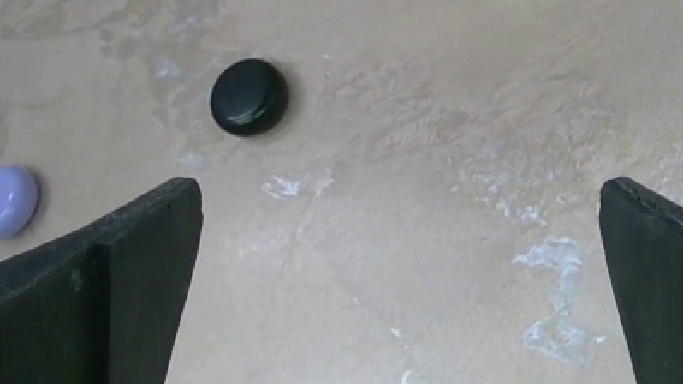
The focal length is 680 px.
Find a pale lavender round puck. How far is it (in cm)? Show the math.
Location: (4, 199)
Endpoints: (3, 167), (3, 237)
Apparent span = 237 - 167 = 70 px
True span ≈ 4.7 cm
Depth = focal length * true span / apparent span = 680 * 4.7 / 70 = 45.7 cm
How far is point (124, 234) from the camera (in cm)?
11.1
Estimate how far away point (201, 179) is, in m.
0.414
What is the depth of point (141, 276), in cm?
11.6
